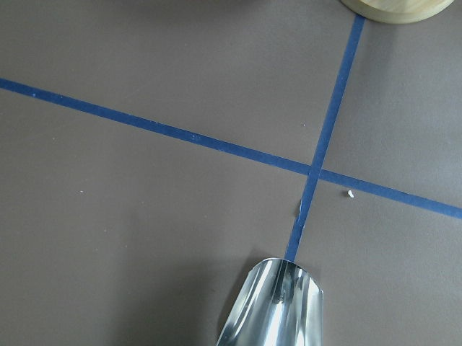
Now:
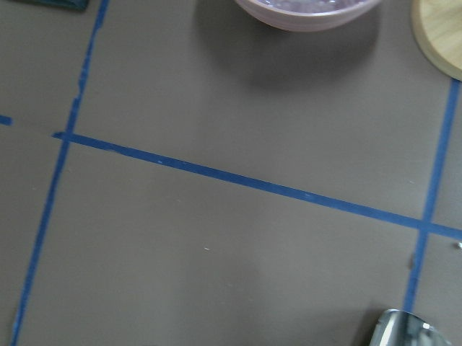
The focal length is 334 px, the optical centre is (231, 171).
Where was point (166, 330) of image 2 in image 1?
out of view
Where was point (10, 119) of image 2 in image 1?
out of view
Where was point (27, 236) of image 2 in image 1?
out of view
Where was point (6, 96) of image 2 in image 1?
out of view
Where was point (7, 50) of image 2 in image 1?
out of view
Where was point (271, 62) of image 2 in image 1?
out of view
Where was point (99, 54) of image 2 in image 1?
out of view
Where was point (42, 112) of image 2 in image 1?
out of view
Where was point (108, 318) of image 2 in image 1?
out of view
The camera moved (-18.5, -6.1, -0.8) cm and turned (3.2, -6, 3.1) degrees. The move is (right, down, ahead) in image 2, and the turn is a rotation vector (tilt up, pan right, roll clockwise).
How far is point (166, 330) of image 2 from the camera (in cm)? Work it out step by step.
Match in image 1: out of view, so can't triangulate
Depth by eye ≈ 36.7 cm
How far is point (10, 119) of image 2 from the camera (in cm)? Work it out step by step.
Match in image 1: out of view, so can't triangulate
Depth by eye ≈ 40.8 cm
